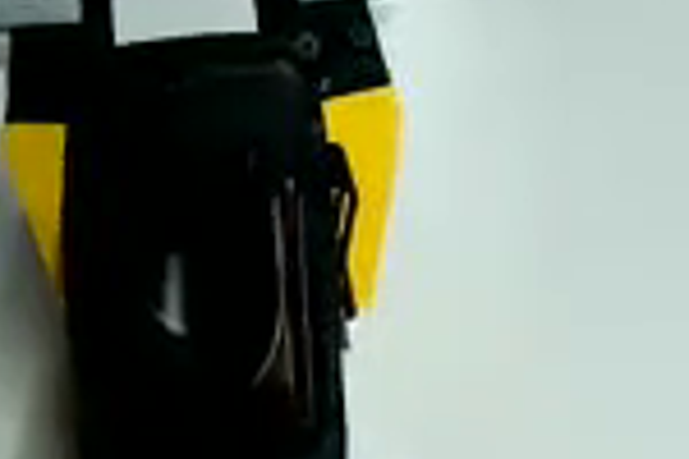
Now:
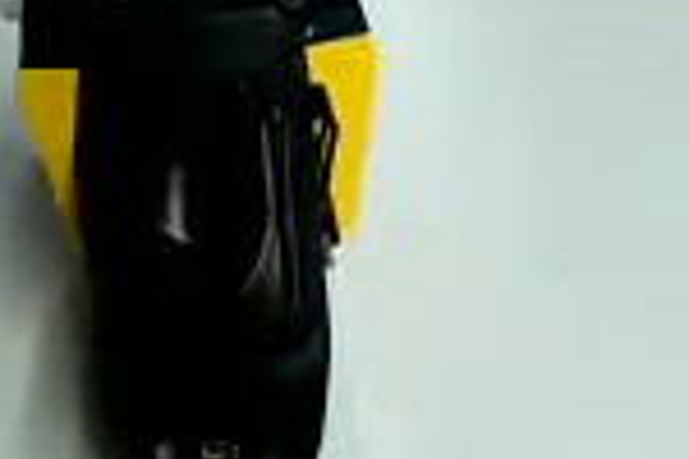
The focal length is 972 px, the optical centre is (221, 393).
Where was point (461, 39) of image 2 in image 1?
[474, 64]
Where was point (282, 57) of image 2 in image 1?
[296, 120]
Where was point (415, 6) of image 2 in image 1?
[430, 38]
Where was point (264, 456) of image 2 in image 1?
out of view
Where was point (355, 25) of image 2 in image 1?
[375, 76]
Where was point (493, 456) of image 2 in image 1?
out of view
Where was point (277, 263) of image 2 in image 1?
[290, 357]
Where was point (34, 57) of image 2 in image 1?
[20, 110]
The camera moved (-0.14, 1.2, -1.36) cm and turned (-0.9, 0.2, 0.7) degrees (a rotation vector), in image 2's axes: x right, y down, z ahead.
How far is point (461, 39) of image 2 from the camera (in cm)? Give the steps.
Same point in image 1: (474, 64)
Lens distortion: too large to triangulate
Depth ≈ 38.3 cm
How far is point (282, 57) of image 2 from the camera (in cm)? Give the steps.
Same point in image 1: (296, 120)
Lens distortion: too large to triangulate
Depth ≈ 17.8 cm
